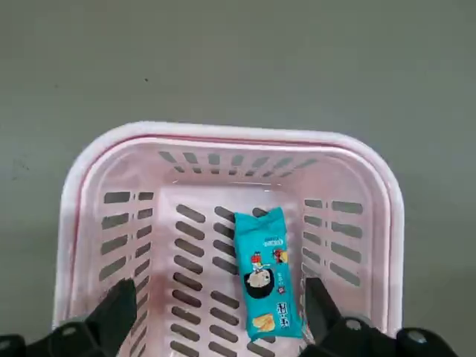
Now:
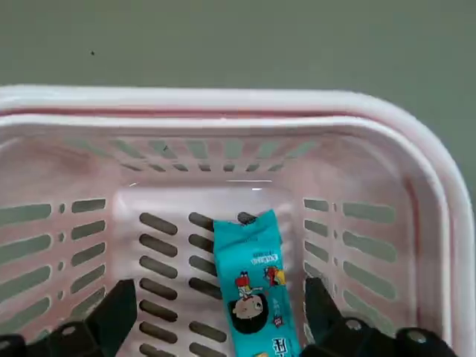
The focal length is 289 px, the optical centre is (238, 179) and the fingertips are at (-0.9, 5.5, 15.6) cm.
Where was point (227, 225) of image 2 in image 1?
[245, 217]
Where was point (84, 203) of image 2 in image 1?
[143, 194]
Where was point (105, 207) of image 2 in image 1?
[153, 199]
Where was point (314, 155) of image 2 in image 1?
[313, 168]
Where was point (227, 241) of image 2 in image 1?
[245, 229]
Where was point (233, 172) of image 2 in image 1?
[253, 176]
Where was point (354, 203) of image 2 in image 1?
[339, 201]
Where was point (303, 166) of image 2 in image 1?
[305, 175]
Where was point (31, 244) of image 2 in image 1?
[121, 218]
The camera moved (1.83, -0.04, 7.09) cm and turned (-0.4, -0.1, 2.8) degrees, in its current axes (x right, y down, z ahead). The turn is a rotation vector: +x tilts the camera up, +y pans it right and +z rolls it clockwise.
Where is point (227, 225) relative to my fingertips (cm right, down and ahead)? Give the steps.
In image 1: (245, 217)
Lens distortion: small
Corrected for the turn = (245, 217) rotated by (0.4, 0.1, -2.8) degrees = (247, 215)
Disparity in x = 247 - 227 = 20 px
Pixels from centre = 247 - 238 = 9 px
Depth = (focal length * move right - pixels from centre * move ahead) / disparity = (289 * 1.83 - 9 * 7.09) / 20 = (528.87 - 63.81) / 20 = 465.06 / 20 = 23.3 cm
Right of the camera = (x - centre x) * depth / focal length = (227 - 238) * 23.3 / 289 = -0.9 cm
Down from the camera = (y - centre y) * depth / focal length = (225 - 179) * 23.3 / 289 = 3.7 cm
Offset = (right, down, depth) - fingertips = (-0.9, 3.7, 23.3) - (-0.9, 5.5, 15.6) = (0.0, -1.8, 7.7) cm
If I closed now, would that point be between the fingertips? no
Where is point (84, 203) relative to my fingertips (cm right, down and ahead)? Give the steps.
In image 1: (143, 194)
Lens distortion: small
Corrected for the turn = (143, 194) rotated by (0.4, 0.1, -2.8) degrees = (144, 197)
Disparity in x = 144 - 84 = 60 px
Pixels from centre = 144 - 238 = -94 px
Depth = (focal length * move right - pixels from centre * move ahead) / disparity = (289 * 1.83 - (-94) * 7.09) / 60 = (528.87 - (-666.46)) / 60 = 1195.33 / 60 = 19.9 cm
Right of the camera = (x - centre x) * depth / focal length = (84 - 238) * 19.9 / 289 = -10.6 cm
Down from the camera = (y - centre y) * depth / focal length = (203 - 179) * 19.9 / 289 = 1.7 cm
Offset = (right, down, depth) - fingertips = (-10.6, 1.7, 19.9) - (-0.9, 5.5, 15.6) = (-9.7, -3.8, 4.3) cm
If I closed now, would that point be between the fingertips? no
